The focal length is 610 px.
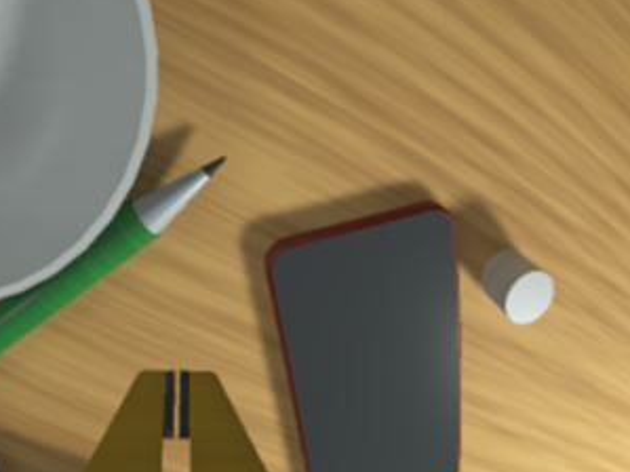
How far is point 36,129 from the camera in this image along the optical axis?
0.175m

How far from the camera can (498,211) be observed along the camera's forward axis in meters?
0.232

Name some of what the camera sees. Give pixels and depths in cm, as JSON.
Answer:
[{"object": "marker", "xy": [60, 287], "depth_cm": 18.5}, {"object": "phone", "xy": [373, 355], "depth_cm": 23.2}, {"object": "cap", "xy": [517, 285], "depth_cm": 22.0}]

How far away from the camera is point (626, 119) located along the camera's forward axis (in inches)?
9.14

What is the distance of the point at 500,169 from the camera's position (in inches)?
8.86
